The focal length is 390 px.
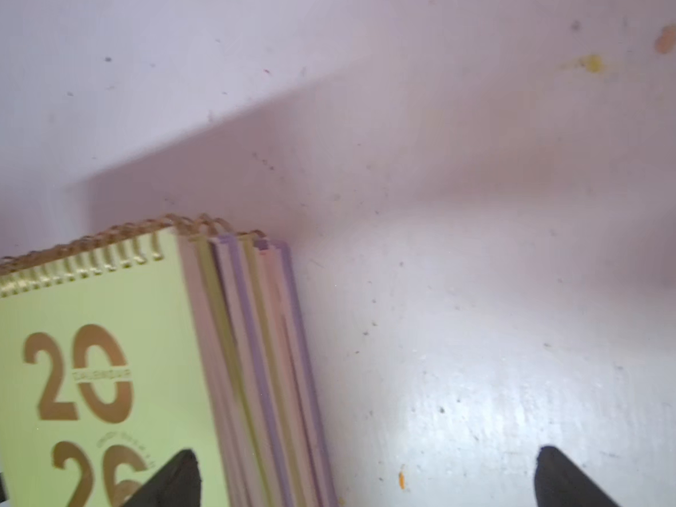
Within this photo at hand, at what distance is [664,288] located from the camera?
0.394 ft

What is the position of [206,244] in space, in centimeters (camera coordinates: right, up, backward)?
(-4.4, 0.3, -13.4)

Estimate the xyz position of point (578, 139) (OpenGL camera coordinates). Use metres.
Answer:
(0.084, 0.037, -0.126)

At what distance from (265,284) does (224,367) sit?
4.4cm

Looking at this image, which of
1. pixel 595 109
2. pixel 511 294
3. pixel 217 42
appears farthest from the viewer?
pixel 217 42

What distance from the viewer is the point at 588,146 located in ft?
0.411

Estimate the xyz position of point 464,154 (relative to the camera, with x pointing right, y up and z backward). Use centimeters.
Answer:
(4.9, 3.6, -14.5)

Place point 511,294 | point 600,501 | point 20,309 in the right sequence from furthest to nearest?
point 20,309 → point 511,294 → point 600,501

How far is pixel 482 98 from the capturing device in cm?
14.0

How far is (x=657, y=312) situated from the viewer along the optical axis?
0.122 meters

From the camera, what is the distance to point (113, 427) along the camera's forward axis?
154mm

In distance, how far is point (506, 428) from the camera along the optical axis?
5.96 inches

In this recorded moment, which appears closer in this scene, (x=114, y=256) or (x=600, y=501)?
(x=600, y=501)

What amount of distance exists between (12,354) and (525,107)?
23.1 centimetres

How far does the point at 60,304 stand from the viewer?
0.158m

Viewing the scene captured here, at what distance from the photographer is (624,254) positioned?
0.408 feet

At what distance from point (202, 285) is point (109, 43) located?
0.576ft

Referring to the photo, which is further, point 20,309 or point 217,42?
point 217,42

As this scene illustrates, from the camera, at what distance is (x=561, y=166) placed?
0.427 ft

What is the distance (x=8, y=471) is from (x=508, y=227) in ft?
0.826

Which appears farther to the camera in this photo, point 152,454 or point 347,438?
point 347,438

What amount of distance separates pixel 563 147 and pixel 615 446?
0.340ft

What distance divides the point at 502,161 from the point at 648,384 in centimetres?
9.0
